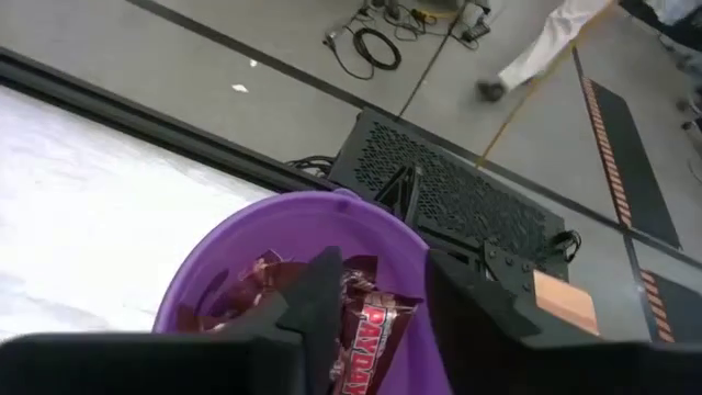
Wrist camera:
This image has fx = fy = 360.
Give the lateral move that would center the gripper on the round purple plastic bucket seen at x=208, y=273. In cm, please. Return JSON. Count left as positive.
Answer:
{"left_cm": 7.6}
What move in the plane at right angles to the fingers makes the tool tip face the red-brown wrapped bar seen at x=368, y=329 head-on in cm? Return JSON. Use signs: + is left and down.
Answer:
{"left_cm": 0.2, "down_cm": 6.9}
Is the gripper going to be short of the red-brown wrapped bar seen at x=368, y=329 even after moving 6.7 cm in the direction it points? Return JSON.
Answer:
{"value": false}
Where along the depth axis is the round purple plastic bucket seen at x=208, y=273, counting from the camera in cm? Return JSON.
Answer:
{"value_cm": 16.5}
